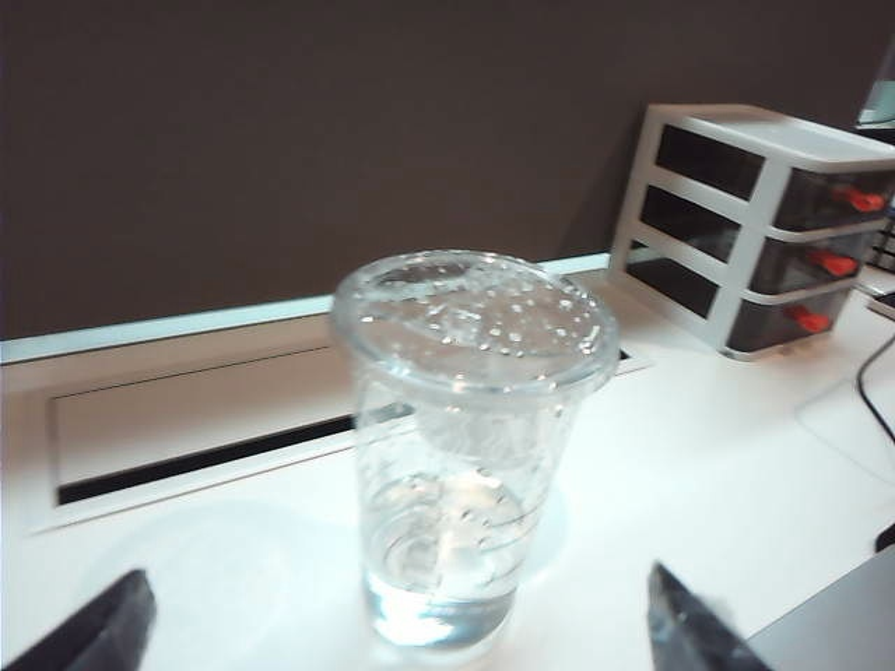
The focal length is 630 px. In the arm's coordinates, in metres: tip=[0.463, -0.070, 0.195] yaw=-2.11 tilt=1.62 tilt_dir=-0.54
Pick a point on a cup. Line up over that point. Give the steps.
Cup: at (477, 350)
Where the gripper would land: below the image
Gap right in the image ≈ 0.015 m
Gap up in the image ≈ 0.105 m
Image right, in the arm's axes = (cos(yaw), sin(yaw)) = (cos(-2.11), sin(-2.11)) = (-0.513, -0.858)
Image up, in the arm's axes = (-sin(yaw), cos(yaw)) = (0.858, -0.513)
Move = gap right · image right + gap up · image up = 0.015 · (-0.513, -0.858) + 0.105 · (0.858, -0.513) = (0.082, -0.067) m
Target = tip + move = (0.463, -0.070) + (0.082, -0.067) = (0.545, -0.137) m
Distance to move = √(0.082² + (-0.067)²) = 0.106 m
Already lined up (within 0.02 m)? 0.106 ≥ 0.02, so no
